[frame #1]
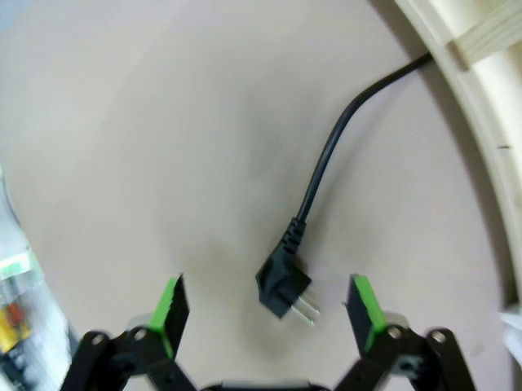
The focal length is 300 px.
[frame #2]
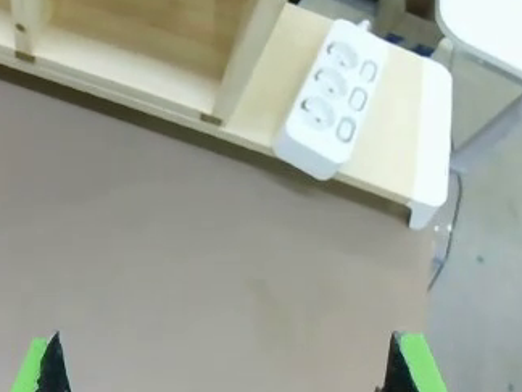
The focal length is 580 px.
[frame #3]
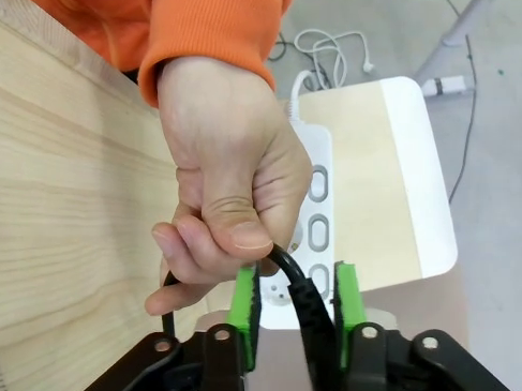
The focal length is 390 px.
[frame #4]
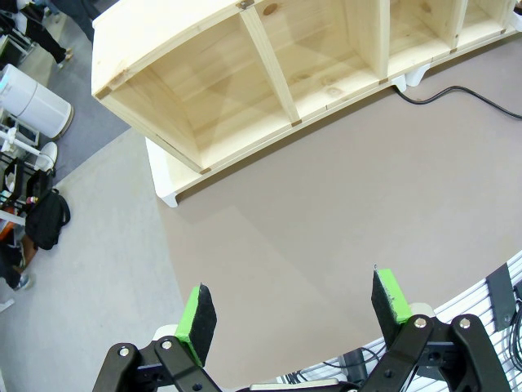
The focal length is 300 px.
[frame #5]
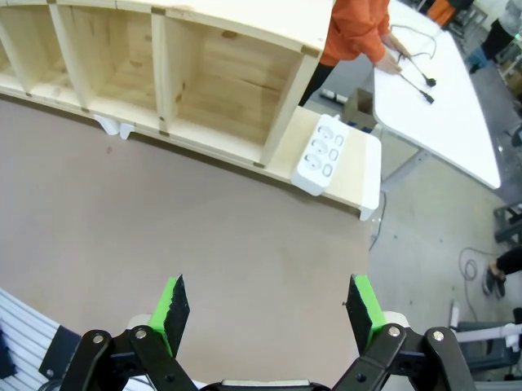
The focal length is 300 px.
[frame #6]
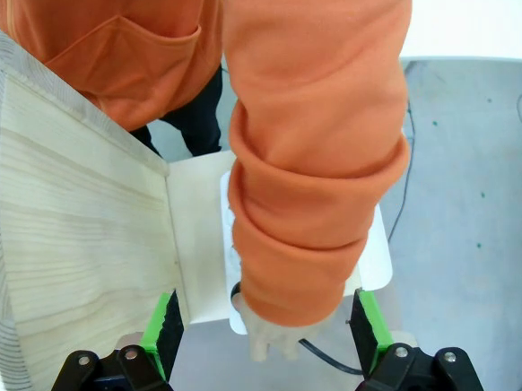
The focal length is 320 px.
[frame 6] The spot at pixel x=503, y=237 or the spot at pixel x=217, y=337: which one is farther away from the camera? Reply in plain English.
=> The spot at pixel x=503, y=237 is further away.
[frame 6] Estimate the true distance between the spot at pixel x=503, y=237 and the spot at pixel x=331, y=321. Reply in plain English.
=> They're about 1.416 meters apart.
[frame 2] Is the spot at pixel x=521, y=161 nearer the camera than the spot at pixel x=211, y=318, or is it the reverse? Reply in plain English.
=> That's the spot at pixel x=211, y=318.
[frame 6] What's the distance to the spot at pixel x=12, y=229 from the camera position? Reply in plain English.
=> Close to 0.116 meters.
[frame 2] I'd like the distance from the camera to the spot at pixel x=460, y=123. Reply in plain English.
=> 1.999 meters, roughly.
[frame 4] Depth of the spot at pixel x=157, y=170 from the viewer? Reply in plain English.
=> That's 0.595 meters.
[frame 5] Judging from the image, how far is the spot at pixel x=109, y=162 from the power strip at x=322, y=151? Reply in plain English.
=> Around 0.430 meters, point to point.
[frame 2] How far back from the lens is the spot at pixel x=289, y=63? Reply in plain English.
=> About 0.616 meters.
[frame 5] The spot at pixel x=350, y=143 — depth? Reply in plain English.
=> Looks like 0.639 meters.
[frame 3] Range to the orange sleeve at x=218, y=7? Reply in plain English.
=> Roughly 0.168 meters.
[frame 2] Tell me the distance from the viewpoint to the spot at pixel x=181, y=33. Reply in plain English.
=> 0.567 meters or so.
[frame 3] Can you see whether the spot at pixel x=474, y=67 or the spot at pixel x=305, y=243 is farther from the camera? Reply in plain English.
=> The spot at pixel x=474, y=67 is the farther one.
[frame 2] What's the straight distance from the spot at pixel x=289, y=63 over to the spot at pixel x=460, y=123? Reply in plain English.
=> It comes to 1.547 meters.
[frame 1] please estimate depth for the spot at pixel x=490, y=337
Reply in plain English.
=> Close to 0.208 meters.
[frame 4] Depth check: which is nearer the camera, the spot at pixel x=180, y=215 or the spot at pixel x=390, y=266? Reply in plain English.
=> The spot at pixel x=390, y=266, I think.
